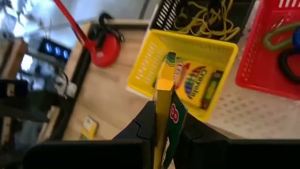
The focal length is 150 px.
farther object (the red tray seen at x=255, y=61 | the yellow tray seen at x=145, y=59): the yellow tray
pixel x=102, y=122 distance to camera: 22 inches
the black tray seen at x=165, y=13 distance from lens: 12 inches
